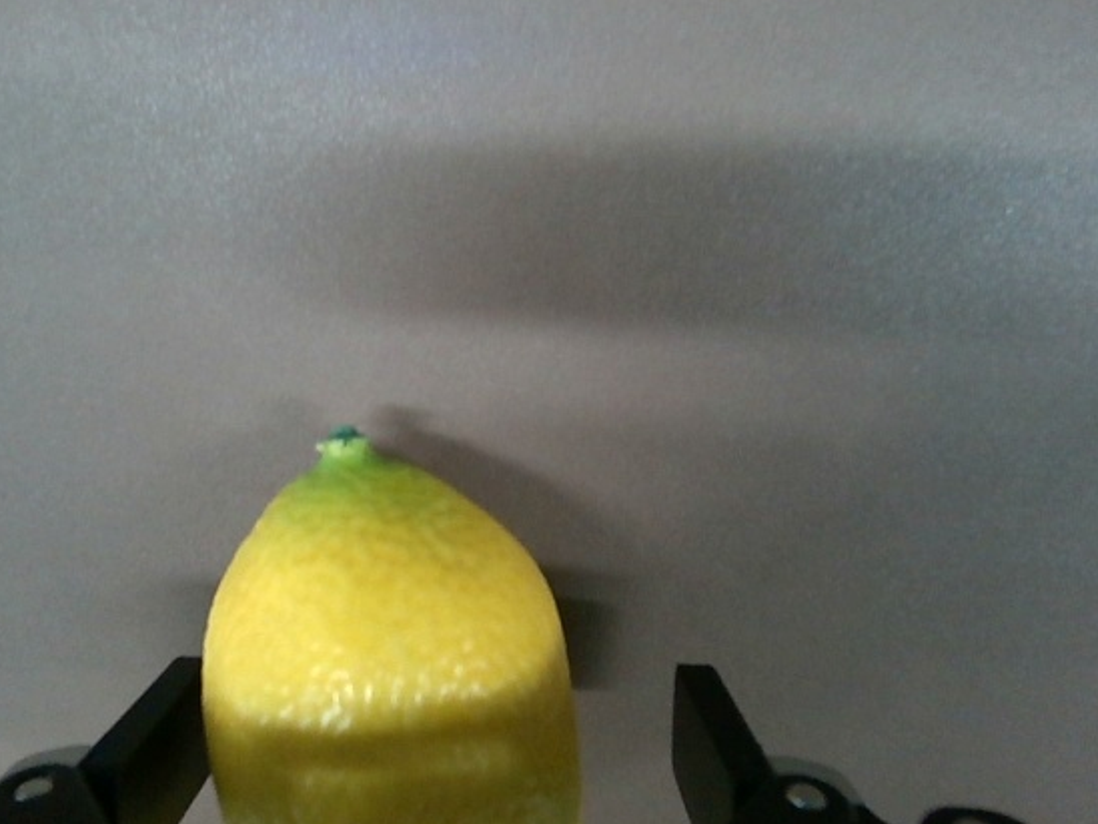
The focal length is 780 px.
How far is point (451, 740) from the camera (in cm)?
11.0
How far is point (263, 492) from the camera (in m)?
0.157
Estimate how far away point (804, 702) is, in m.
0.167
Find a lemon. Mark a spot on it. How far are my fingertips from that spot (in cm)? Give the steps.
Where the fingertips would meet: pixel (446, 701), depth ≈ 16.4 cm
Lemon: pixel (389, 694), depth ≈ 10.8 cm
Forward = object depth - fingertip depth = 10.8 - 16.4 = -5.6 cm
Right of the fingertips ≈ -0.4 cm
Down from the fingertips ≈ -2.2 cm
Distance = sqrt(forward^2 + right^2 + down^2) = sqrt((-5.6)^2 + (-0.4)^2 + (-2.2)^2) = 6.0 cm
